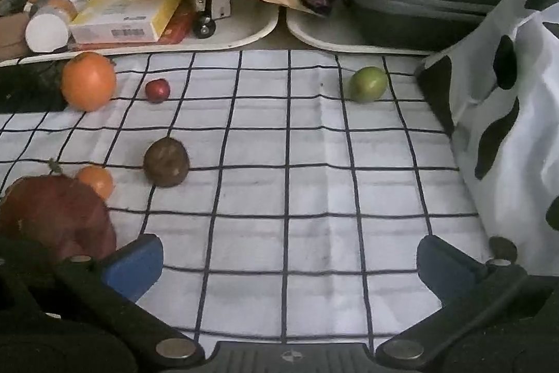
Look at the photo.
### Measuring horizontal pixel position from the image's left edge, is the green fruit near [369, 84] farther from that edge than the brown fruit near [165, 158]?
yes

### If air were blown at the brown fruit near [165, 158] from the outside inward toward the photo's middle, which way would the brown fruit near [165, 158] be pushed, left or right?
right

### Seen from the camera, is the motion left or right when the hand shifts sideways from where the green fruit near [369, 84] is to where the small red fruit near [156, 90] is?
left

### If the photo were rotated 180 degrees, which side would the small red fruit near [156, 90] end up on, right or left?
right

### To drag a selection box from the center of the small red fruit near [156, 90] to the center of the brown fruit near [165, 158] in top-origin pixel coordinates, would the y displacement be positive or negative?
positive

